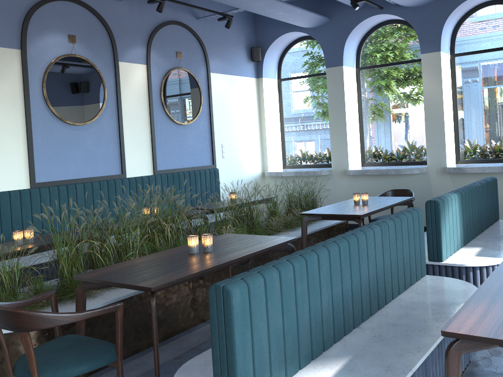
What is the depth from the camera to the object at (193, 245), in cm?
361.4
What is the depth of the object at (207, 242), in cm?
363.9
